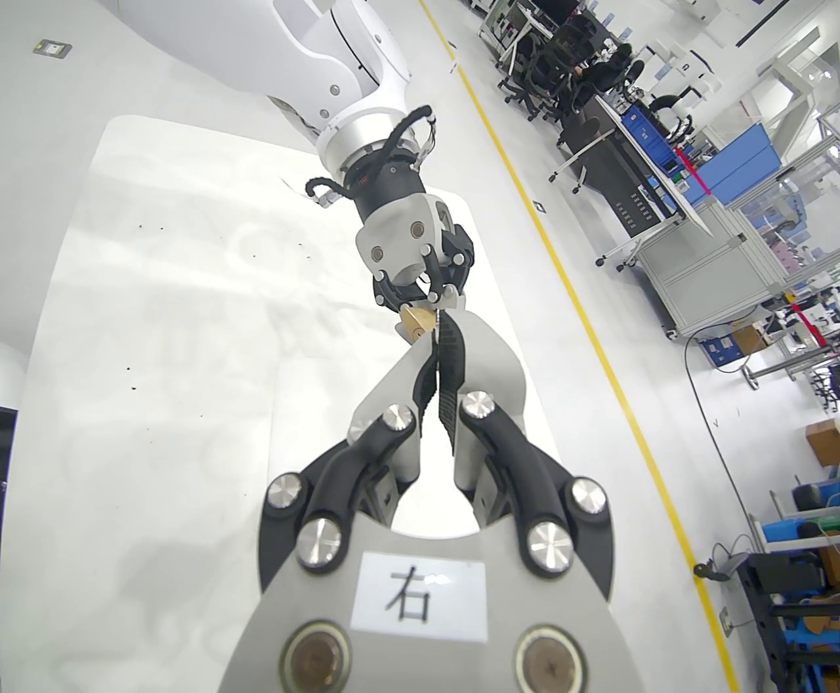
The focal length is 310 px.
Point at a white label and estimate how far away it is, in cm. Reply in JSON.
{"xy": [403, 595], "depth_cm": 5.1}
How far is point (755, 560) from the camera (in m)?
1.389
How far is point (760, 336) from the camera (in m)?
2.530
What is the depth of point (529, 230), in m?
2.308
